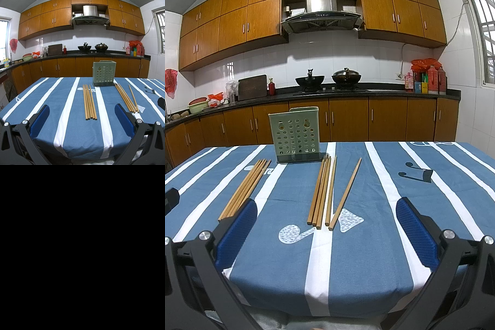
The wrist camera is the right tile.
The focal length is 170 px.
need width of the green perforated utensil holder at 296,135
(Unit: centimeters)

12.7

